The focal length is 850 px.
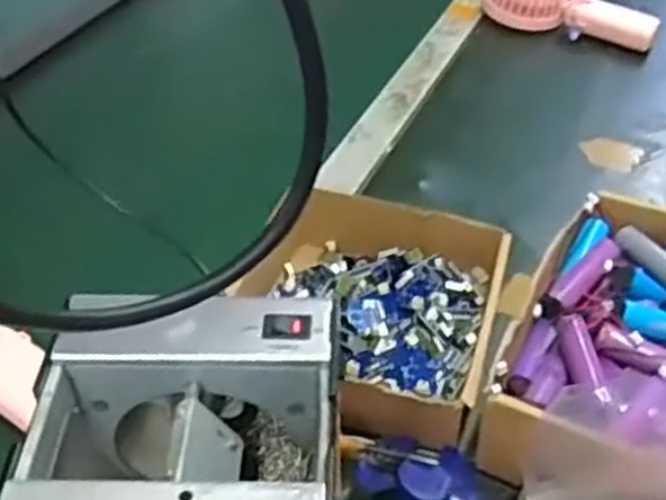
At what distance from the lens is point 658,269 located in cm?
54.6

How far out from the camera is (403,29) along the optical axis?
1.18 meters

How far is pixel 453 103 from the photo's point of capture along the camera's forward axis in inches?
31.91

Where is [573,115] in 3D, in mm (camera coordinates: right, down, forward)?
(226, -126, 797)

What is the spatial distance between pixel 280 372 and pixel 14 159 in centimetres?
54.5

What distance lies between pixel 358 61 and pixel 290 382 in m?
0.88

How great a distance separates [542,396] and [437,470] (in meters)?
0.07

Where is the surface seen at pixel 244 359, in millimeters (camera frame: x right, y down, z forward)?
(-39, 48, 375)

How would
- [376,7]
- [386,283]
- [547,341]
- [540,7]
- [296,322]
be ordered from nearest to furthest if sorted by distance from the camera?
[296,322]
[547,341]
[386,283]
[540,7]
[376,7]

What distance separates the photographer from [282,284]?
0.59m

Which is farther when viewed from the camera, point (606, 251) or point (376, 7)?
point (376, 7)

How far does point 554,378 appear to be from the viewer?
19.11 inches

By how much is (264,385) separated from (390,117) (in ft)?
1.38

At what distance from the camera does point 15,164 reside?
82.3 cm

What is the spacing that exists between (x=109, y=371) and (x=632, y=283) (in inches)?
12.60

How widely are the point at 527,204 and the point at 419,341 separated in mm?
210

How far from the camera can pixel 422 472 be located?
0.47 meters

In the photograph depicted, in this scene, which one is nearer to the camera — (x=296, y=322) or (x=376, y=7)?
(x=296, y=322)

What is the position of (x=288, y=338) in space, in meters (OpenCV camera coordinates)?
(-0.020, 0.039, 0.378)

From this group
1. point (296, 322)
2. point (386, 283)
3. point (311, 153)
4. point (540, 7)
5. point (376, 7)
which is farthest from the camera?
point (376, 7)

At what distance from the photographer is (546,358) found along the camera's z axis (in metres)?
0.51

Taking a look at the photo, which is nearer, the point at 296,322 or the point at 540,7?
the point at 296,322

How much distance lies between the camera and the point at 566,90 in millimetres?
829
